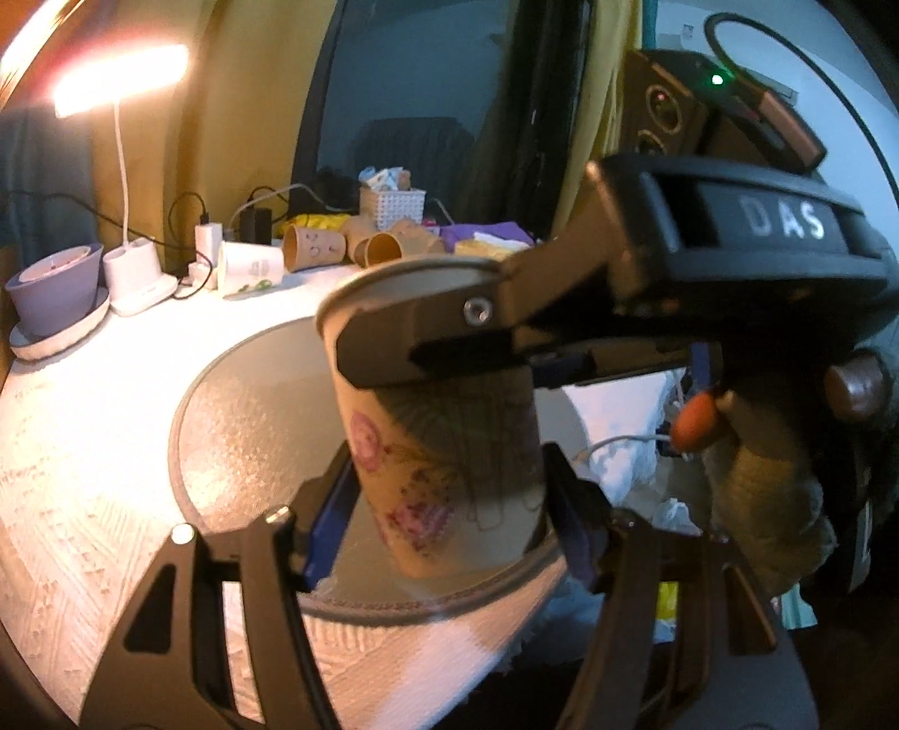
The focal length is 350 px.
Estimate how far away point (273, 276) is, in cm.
39.1
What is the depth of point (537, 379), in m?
0.14
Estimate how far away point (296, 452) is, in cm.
19.2
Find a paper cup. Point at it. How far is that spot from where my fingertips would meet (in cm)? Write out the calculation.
Where the fingertips would meet: at (447, 453), depth ≈ 13.1 cm
Paper cup: at (448, 462), depth ≈ 8.4 cm
Forward = object depth - fingertip depth = 8.4 - 13.1 = -4.7 cm
Right of the fingertips ≈ 0.0 cm
Down from the fingertips ≈ -1.0 cm
Distance = √(forward² + right² + down²) = √((-4.7)² + 0.0² + (-1.0)²) = 4.8 cm
